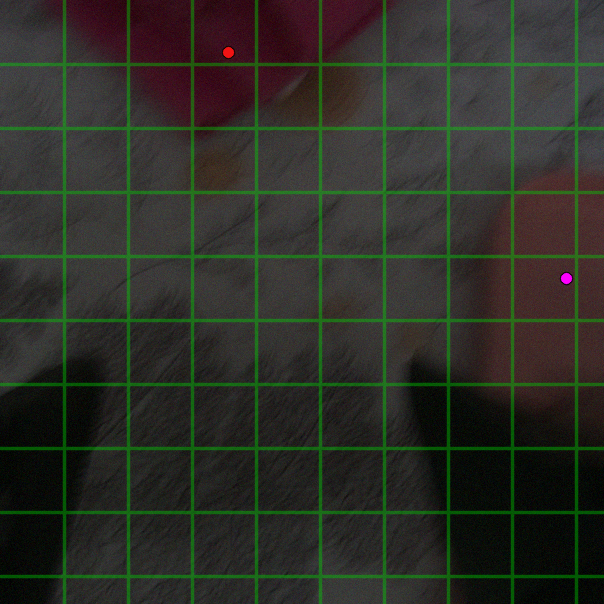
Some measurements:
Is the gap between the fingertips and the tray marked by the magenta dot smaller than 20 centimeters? Yes.
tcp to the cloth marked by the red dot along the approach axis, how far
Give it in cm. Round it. 9 centimeters.
